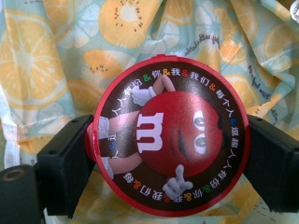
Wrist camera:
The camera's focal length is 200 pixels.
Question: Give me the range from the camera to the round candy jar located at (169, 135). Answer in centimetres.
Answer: 8.1

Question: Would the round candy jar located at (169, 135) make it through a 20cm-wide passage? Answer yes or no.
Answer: yes

